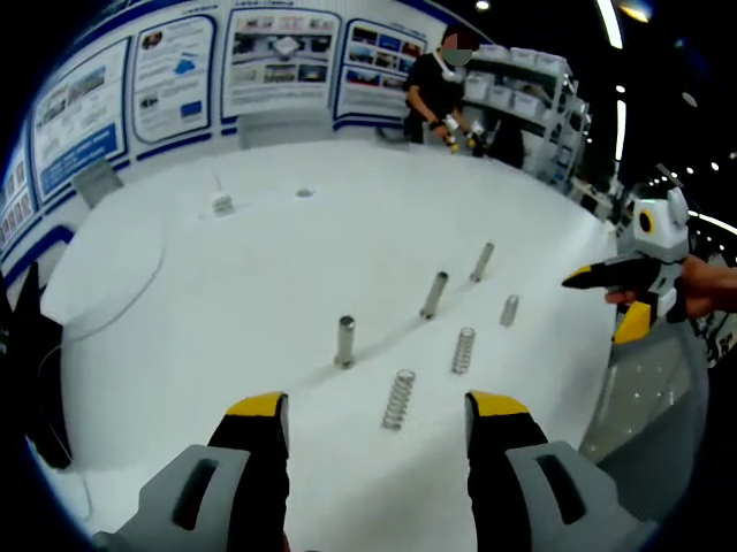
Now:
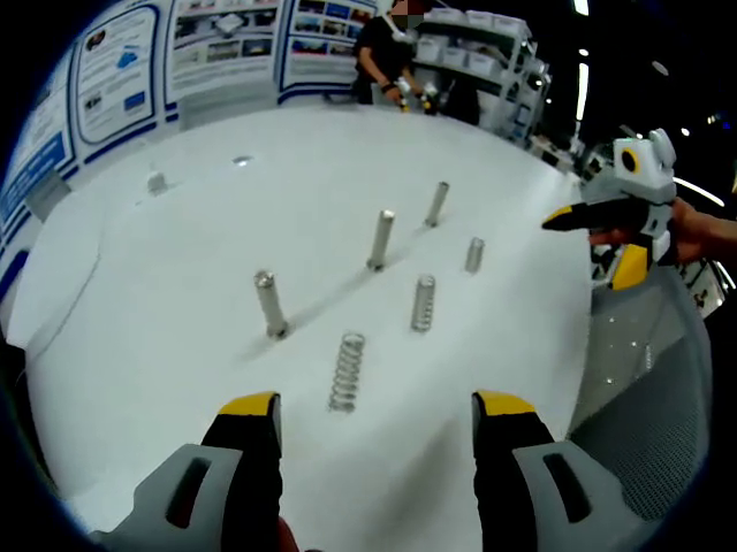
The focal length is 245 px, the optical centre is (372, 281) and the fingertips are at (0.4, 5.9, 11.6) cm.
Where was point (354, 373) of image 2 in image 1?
[404, 401]
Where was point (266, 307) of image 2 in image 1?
[340, 343]
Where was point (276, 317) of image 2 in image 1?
[347, 351]
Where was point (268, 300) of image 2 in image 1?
[344, 339]
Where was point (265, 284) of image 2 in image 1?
[349, 328]
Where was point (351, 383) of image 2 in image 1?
[401, 409]
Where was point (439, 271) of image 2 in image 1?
[478, 323]
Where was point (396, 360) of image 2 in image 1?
[438, 395]
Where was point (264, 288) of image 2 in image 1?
[346, 330]
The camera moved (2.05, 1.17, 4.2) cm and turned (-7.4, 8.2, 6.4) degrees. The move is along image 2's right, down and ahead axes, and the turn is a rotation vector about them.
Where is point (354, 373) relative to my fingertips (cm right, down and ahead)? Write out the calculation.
Match in image 1: (404, 401)
Lens distortion: too large to triangulate
Depth by eye ~ 15.8 cm
Right of the camera ~ -1.2 cm
Down from the camera ~ 6.2 cm
Offset = (right, down, depth) - fingertips = (-1.2, 6.2, 15.8) - (0.4, 5.9, 11.6) = (-1.6, 0.3, 4.2) cm
If I closed now, would that point be between the fingertips? no
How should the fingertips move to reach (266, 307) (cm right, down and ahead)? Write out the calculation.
Match in image 1: (340, 343)
Lens distortion: too large to triangulate
Depth by eye ~ 13.7 cm
Right of the camera ~ -6.4 cm
Down from the camera ~ 1.6 cm
Offset = (right, down, depth) - fingertips = (-6.4, 1.6, 13.7) - (0.4, 5.9, 11.6) = (-6.8, -4.3, 2.1) cm
If I closed now, would that point be between the fingertips? no
